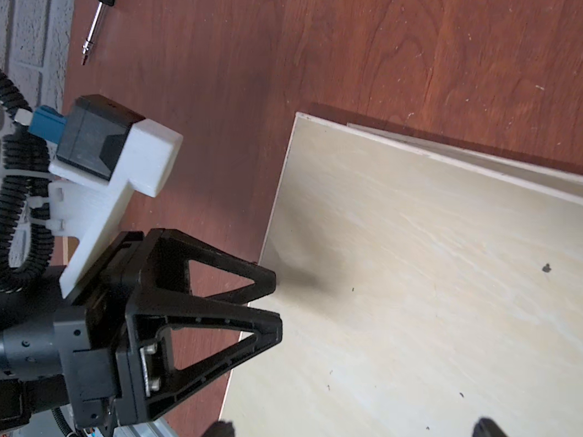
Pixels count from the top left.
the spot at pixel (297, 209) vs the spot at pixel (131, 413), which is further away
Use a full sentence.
Of the spot at pixel (297, 209) and the spot at pixel (131, 413), the one sitting further away is the spot at pixel (297, 209).
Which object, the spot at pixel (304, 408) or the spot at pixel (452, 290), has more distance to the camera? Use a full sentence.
Of the spot at pixel (304, 408) and the spot at pixel (452, 290), the more remote from the camera is the spot at pixel (304, 408).
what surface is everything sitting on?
A reddish-brown wood-grain surface
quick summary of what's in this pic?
A black robot gripper with a white bracket and a camera-like module reaches over pale, flat boards lying on a reddish-brown wood-grain surface.
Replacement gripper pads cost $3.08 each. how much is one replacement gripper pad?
One replacement gripper pad costs $3.08.
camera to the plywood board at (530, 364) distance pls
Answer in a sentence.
The distance from the camera to the plywood board at (530, 364) comes out to 6.5 in.
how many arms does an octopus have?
An octopus has eight arms.
